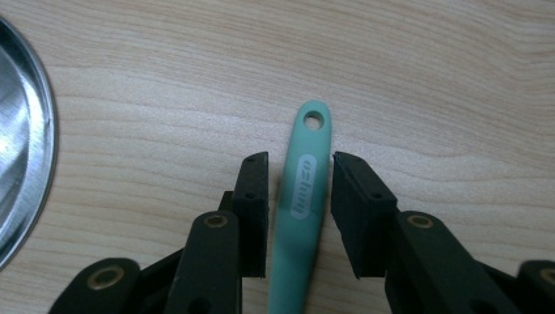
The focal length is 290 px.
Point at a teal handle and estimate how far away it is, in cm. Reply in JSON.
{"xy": [301, 206], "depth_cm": 9.2}
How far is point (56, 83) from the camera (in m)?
0.125
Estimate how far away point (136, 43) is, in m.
0.125
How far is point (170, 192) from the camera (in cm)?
11.9
